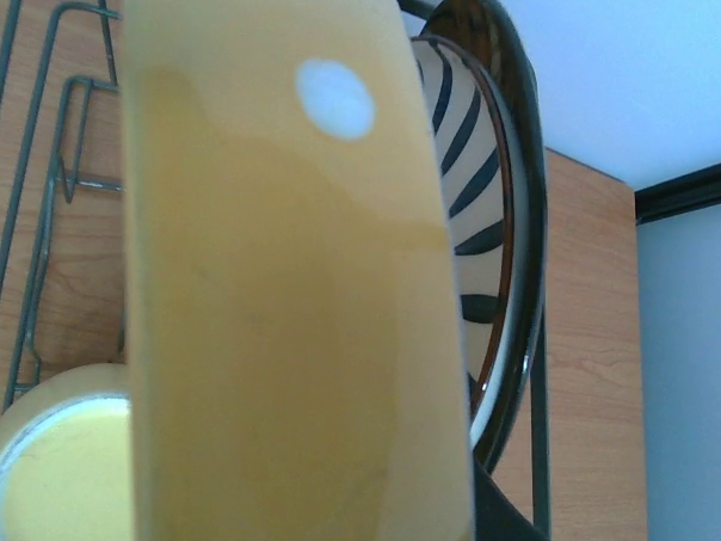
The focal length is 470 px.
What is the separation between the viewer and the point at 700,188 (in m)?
0.47

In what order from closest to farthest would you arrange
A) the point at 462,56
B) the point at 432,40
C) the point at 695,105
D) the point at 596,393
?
the point at 462,56
the point at 432,40
the point at 695,105
the point at 596,393

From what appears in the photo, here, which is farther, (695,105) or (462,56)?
(695,105)

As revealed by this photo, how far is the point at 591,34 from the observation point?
0.31m

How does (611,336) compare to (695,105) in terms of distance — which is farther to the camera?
(611,336)

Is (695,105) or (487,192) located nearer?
(487,192)

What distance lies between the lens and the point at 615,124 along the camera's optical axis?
40.8 cm

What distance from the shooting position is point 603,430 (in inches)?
16.25

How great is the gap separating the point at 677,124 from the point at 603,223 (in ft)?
0.35

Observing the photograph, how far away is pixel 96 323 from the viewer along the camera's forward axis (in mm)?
250

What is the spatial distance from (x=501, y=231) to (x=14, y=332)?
9.46 inches

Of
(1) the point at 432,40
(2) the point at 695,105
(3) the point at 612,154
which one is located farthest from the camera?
(3) the point at 612,154

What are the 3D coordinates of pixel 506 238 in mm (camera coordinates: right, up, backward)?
(40, 9, -128)

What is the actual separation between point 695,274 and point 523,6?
0.35 metres

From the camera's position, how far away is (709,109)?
37.2cm

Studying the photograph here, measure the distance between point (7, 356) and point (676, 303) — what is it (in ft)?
1.88

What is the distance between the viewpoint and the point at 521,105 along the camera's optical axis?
0.13 m

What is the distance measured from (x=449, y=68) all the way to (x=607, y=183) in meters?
0.38

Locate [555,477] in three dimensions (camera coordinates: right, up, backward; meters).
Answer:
(0.159, -0.168, -0.378)

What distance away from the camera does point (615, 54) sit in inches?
12.86

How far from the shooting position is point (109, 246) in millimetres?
259

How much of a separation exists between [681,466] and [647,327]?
5.56 inches

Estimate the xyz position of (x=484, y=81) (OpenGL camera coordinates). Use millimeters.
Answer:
(39, 59, -145)
